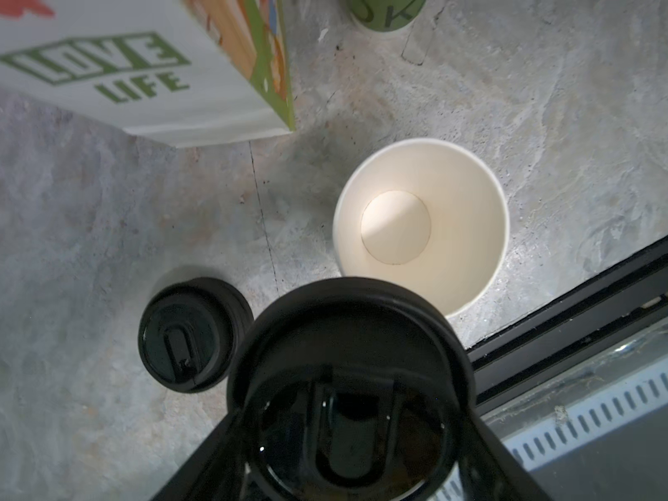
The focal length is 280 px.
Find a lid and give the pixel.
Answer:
[342, 321]

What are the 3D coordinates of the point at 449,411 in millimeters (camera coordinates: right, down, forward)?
(31, 41, 74)

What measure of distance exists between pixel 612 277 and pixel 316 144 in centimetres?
28.1

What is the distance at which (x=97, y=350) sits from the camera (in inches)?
11.62

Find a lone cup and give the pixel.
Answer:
(421, 216)

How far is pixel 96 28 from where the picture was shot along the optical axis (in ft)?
0.36

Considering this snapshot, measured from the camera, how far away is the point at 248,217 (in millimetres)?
264

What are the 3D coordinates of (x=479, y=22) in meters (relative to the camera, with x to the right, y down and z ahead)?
(0.118, -0.172, 0.224)

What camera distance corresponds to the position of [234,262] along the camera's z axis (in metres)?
0.27

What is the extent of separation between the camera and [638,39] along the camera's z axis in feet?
0.70

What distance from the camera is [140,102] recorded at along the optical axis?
16.5 cm

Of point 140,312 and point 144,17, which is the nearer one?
point 144,17

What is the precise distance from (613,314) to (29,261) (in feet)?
1.81

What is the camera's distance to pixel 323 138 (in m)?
0.25

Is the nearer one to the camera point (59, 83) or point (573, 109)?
point (59, 83)

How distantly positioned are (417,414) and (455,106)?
23.4 centimetres

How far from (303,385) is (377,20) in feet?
0.77

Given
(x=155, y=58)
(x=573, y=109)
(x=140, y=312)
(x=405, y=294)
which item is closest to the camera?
(x=405, y=294)

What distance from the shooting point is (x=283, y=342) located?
83mm
